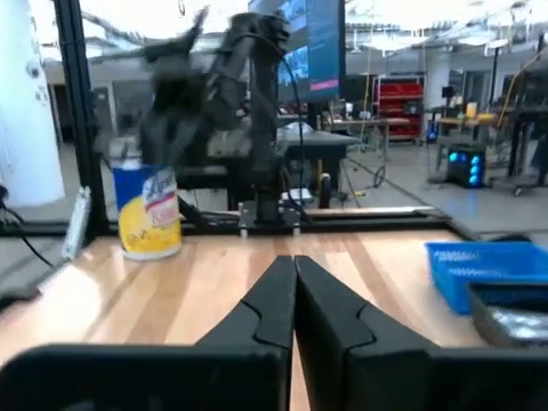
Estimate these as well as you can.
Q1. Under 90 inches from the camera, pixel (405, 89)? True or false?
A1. False.

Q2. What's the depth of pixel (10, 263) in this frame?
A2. About 106.5 inches.

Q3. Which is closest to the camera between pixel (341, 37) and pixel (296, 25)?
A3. Pixel (341, 37).

